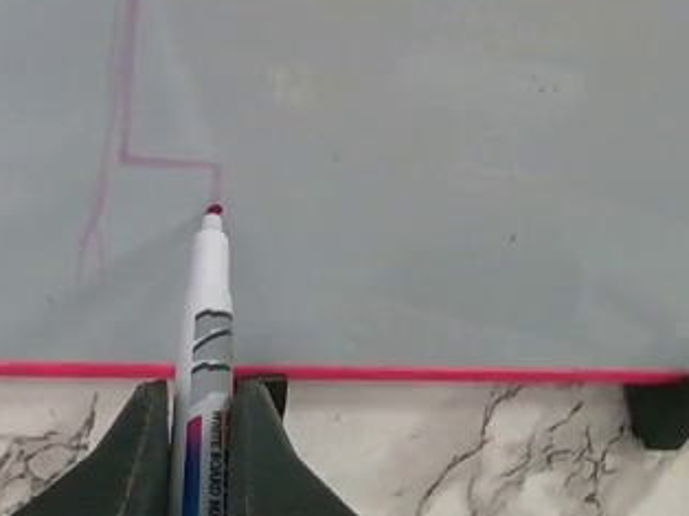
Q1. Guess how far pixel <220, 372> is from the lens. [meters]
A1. Approx. 0.138 meters

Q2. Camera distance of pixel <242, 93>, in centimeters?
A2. Approx. 18.6 centimeters

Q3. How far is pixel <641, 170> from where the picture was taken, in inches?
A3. Approx. 8.7 inches

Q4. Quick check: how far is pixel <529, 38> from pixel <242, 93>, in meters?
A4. Approx. 0.062 meters

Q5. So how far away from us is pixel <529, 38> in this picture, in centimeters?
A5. Approx. 19.0 centimeters

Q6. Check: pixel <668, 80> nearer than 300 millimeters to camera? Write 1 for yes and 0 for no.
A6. 1

